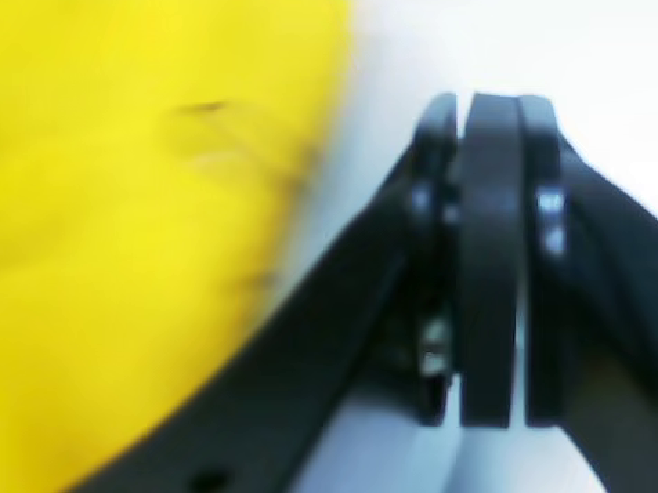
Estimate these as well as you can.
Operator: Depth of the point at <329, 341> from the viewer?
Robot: It's roughly 0.076 m from the lens.
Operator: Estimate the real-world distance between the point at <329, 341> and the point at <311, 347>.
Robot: Looks like 0.002 m.
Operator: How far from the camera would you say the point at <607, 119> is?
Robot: 0.226 m, roughly.
